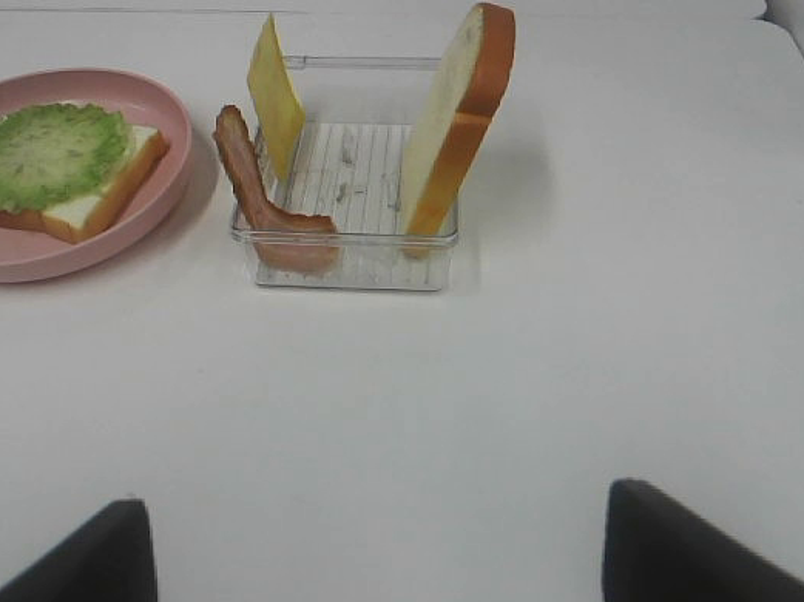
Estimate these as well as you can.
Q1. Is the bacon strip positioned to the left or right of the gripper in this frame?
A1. left

